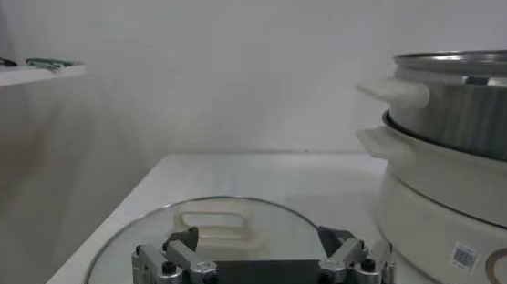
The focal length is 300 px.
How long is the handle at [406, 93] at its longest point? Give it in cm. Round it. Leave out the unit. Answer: 8
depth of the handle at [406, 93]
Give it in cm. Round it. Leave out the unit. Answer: 28
